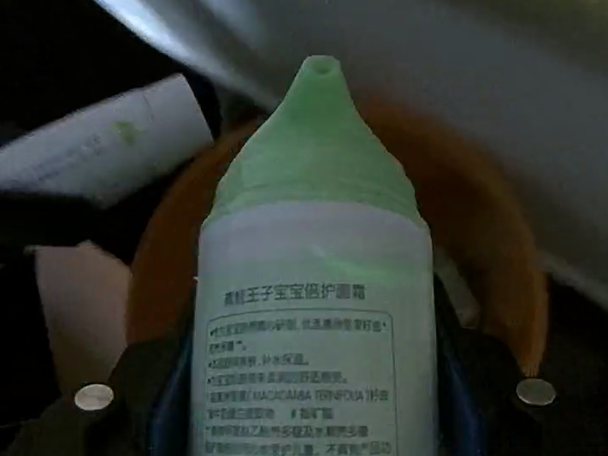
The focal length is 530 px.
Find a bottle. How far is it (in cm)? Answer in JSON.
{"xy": [314, 316], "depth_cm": 8.3}
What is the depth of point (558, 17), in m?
0.10
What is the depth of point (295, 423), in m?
0.07
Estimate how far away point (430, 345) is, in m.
0.09
